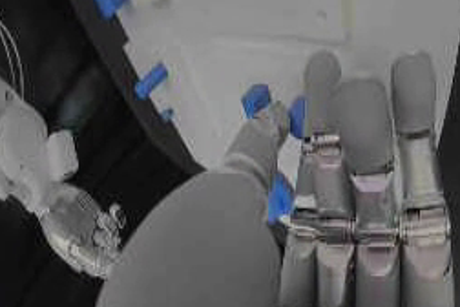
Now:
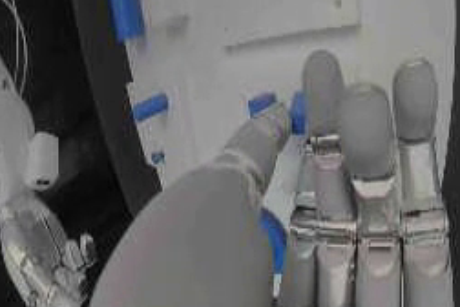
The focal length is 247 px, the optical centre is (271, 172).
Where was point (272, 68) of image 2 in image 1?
[263, 56]
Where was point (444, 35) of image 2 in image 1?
[443, 60]
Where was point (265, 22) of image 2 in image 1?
[249, 17]
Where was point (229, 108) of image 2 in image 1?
[229, 81]
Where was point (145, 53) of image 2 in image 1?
[134, 18]
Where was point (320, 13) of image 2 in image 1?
[305, 19]
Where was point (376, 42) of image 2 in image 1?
[368, 52]
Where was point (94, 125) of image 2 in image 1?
[100, 63]
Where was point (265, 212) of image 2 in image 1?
[273, 168]
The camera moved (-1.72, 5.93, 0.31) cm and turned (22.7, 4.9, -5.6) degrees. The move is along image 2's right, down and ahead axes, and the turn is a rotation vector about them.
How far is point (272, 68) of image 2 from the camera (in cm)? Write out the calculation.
Same point in image 1: (263, 56)
Lens distortion: too large to triangulate
Estimated depth ≈ 16.2 cm
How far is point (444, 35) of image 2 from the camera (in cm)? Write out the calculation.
Same point in image 1: (443, 60)
Lens distortion: too large to triangulate
Estimated depth ≈ 9.6 cm
